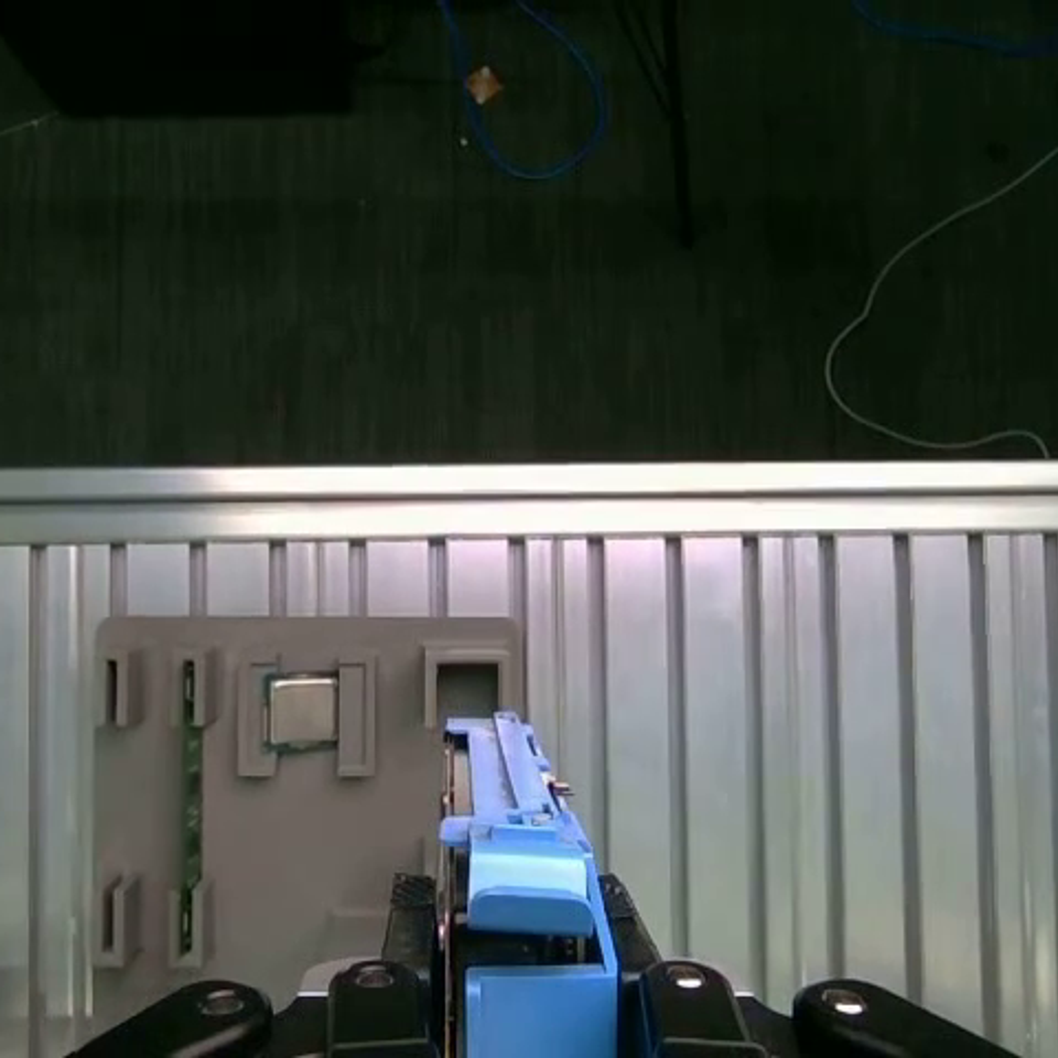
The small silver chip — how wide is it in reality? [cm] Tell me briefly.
I'd say 3.2 centimetres.
